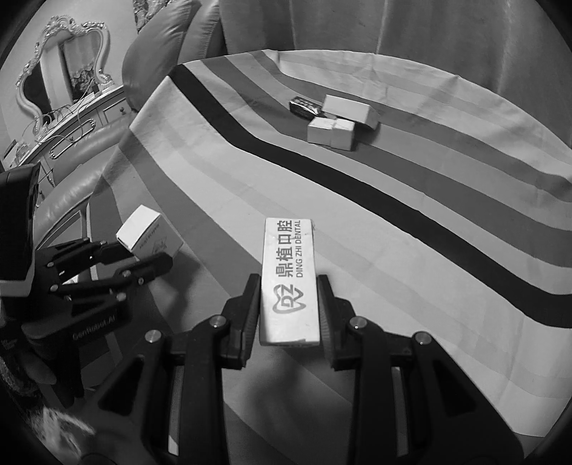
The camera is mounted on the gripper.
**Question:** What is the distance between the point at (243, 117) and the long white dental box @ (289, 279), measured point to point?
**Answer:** 38.2 centimeters

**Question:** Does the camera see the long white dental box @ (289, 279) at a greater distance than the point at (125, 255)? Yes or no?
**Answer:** No

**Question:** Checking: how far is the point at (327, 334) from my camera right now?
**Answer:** 8.1 centimeters

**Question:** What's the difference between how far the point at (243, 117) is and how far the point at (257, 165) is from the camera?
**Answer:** 7.8 centimeters

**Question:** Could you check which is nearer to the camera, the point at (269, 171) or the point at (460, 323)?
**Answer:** The point at (460, 323)

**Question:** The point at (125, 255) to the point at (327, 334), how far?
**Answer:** 18.9 centimeters

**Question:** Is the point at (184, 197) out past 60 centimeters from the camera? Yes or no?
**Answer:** No

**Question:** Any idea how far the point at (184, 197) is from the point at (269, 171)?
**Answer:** 12.6 centimeters

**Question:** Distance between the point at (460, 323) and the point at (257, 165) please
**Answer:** 32.2 centimeters

